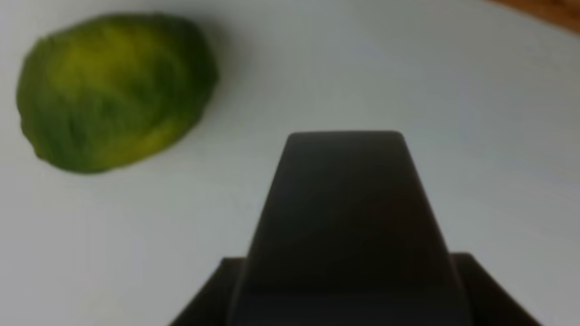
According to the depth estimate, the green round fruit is 23.8 cm from the camera.
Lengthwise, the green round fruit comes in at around 8.4 cm.
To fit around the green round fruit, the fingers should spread 6.0 cm.
